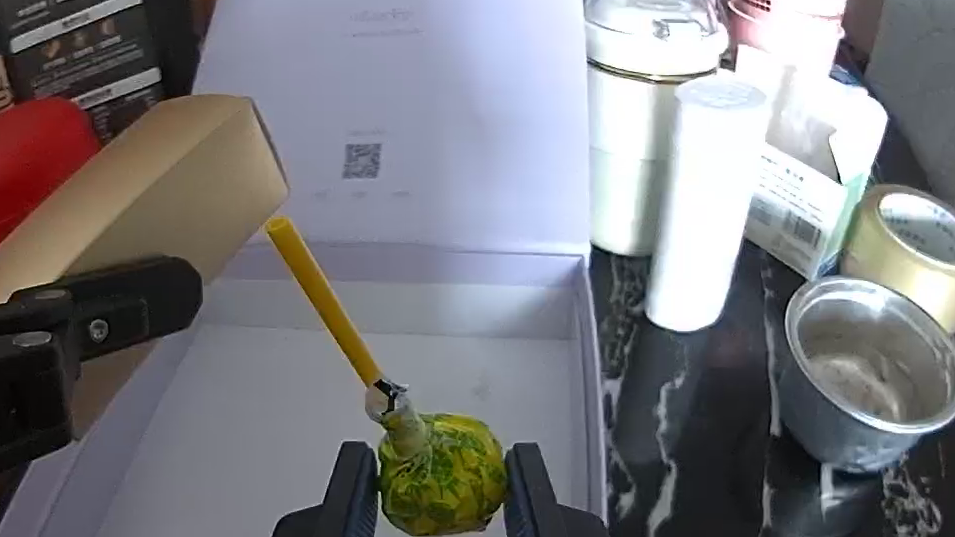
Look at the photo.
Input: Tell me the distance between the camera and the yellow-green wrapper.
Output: 11 centimetres
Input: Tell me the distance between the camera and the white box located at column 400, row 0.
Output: 31 centimetres
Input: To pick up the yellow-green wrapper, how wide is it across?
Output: 2 centimetres
